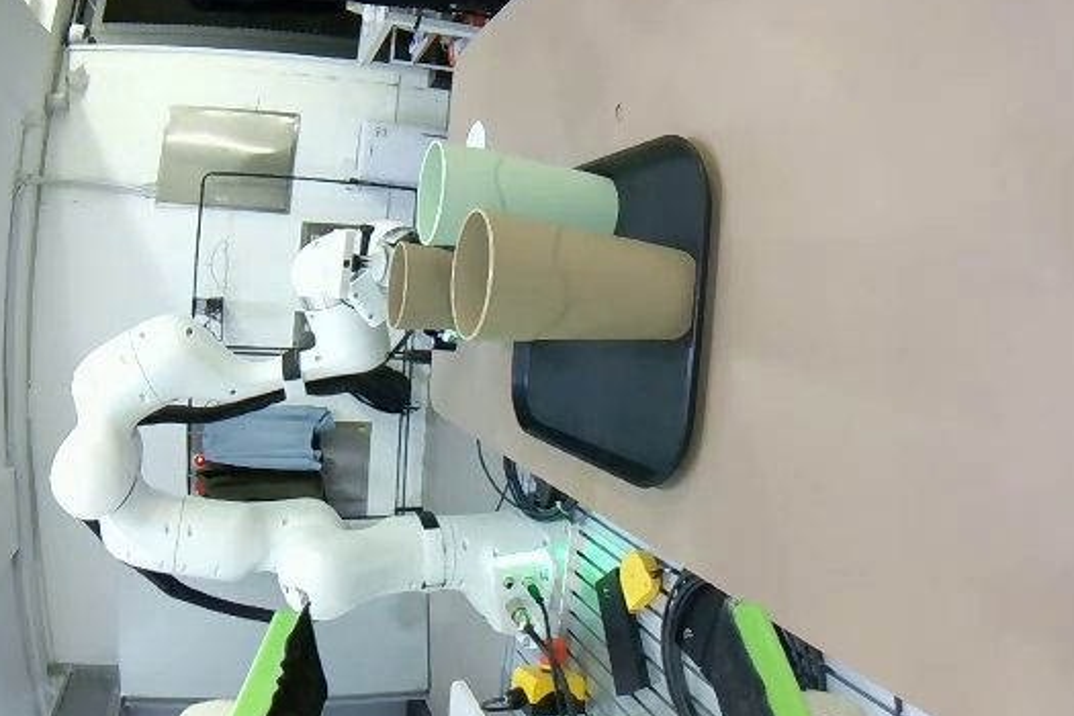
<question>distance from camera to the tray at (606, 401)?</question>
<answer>About 24.6 inches</answer>
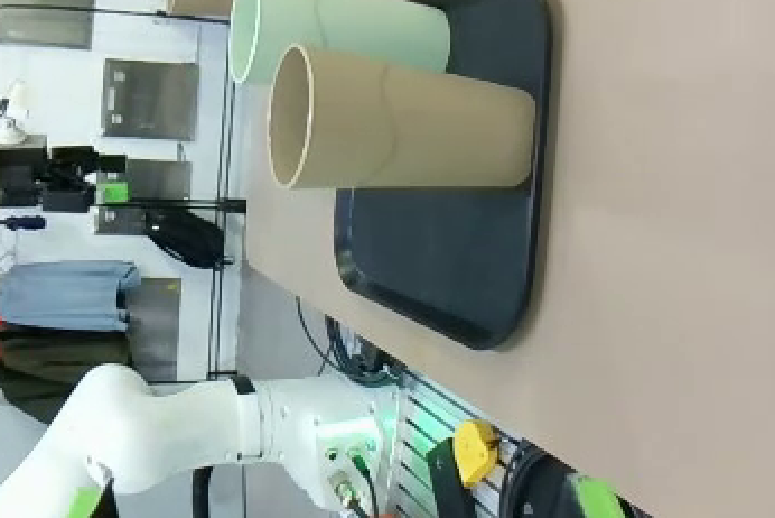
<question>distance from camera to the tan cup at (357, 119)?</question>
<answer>About 17.3 inches</answer>
